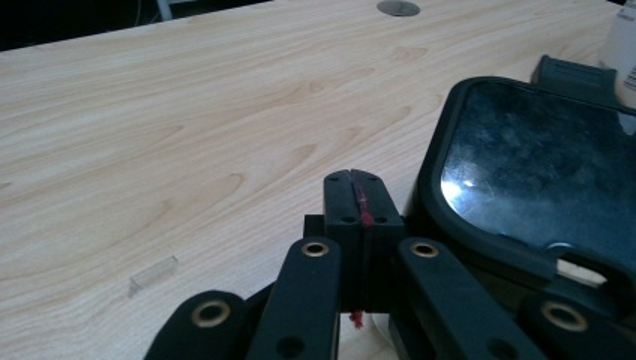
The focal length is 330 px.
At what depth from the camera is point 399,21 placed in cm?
34.6

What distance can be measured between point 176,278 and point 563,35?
1.383ft

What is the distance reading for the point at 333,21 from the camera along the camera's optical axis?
34.0cm

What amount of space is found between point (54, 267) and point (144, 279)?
44 millimetres

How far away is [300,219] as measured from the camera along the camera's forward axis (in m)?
0.174

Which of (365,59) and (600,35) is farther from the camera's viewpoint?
(600,35)

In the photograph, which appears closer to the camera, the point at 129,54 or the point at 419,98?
the point at 419,98

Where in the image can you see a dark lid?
(542, 180)

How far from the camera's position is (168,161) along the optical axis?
20.0 cm

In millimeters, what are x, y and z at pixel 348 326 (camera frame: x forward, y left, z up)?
(136, -13, -61)

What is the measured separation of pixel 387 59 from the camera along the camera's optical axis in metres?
0.291

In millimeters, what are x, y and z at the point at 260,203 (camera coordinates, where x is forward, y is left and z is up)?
(181, 32, -13)

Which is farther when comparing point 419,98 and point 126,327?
point 419,98

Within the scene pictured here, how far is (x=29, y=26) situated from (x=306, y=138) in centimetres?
147.9

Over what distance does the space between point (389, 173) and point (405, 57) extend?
0.484ft

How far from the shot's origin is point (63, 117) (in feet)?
0.735

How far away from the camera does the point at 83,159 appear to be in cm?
19.9

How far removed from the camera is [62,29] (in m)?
1.174
